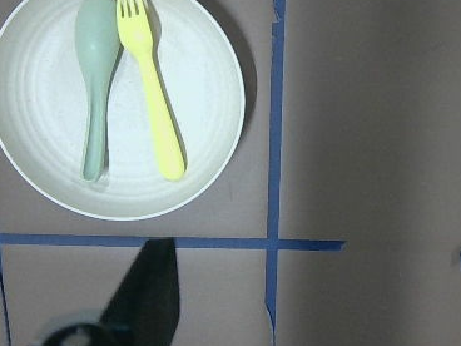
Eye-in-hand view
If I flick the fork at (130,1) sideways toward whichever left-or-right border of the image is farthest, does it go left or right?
Right

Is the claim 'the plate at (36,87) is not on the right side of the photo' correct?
Yes

